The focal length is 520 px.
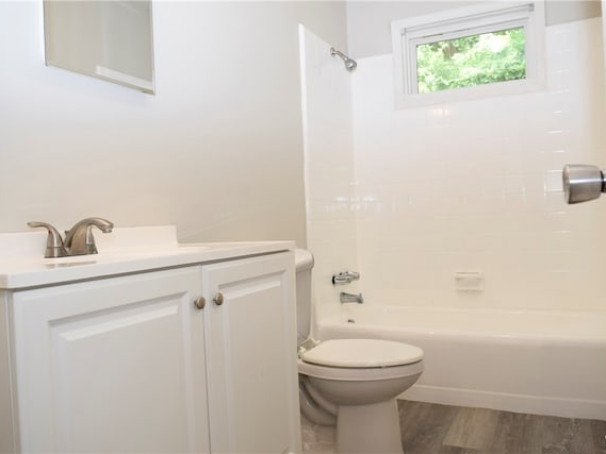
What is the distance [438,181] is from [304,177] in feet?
3.14

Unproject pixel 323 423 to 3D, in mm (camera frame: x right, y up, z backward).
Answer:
(84, -812, -2141)

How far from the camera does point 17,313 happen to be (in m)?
0.77

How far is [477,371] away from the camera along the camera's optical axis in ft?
8.35

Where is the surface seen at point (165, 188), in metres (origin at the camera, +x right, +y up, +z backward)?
(-0.48, 0.13, -1.82)

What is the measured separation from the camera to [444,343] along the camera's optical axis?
2602 mm

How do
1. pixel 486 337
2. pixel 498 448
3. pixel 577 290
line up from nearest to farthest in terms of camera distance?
pixel 498 448
pixel 486 337
pixel 577 290

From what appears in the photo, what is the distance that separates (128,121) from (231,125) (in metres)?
0.61

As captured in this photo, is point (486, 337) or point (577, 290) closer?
point (486, 337)

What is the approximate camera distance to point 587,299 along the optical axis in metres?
2.94

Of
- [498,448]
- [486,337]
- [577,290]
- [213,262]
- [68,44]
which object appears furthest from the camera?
[577,290]

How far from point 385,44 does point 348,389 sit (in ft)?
7.96

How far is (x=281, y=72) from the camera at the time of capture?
265 centimetres

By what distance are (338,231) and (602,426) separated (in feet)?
5.57

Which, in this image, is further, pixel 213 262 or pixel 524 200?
pixel 524 200

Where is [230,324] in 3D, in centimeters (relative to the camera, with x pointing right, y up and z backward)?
(-17, -23, -124)

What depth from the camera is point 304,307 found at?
82.4 inches

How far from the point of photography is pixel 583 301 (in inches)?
116

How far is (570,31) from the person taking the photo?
2.94 m

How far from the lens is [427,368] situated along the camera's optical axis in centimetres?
265

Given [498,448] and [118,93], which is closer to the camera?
[118,93]

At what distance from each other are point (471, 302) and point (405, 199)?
77cm

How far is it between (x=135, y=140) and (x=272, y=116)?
0.97 meters
